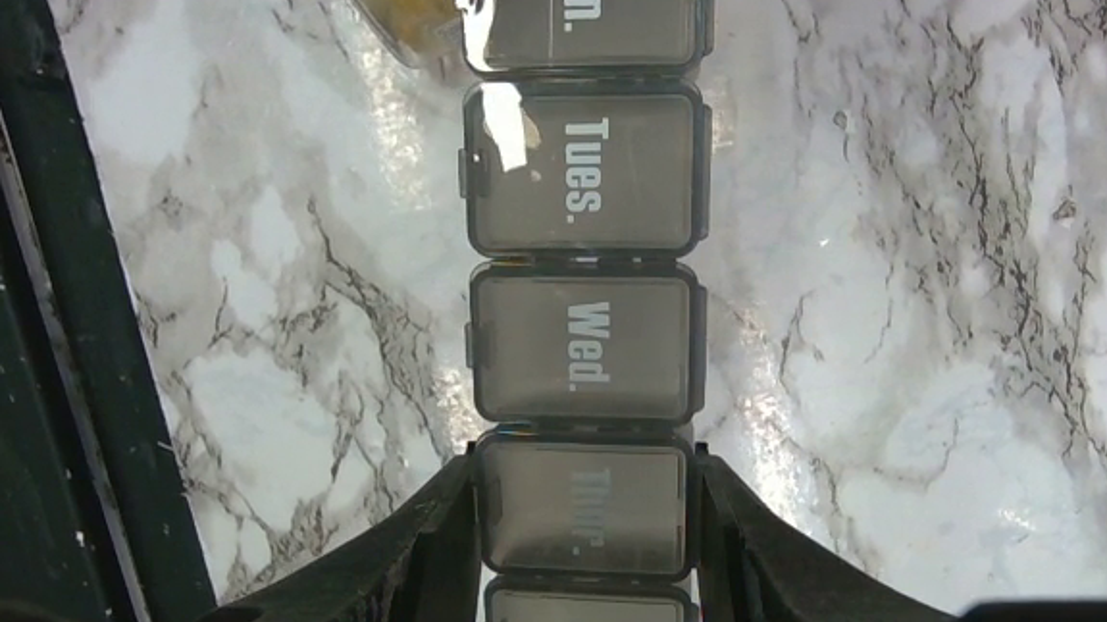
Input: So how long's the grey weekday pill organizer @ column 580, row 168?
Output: 40 mm
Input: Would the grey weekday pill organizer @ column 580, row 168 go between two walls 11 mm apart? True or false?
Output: false
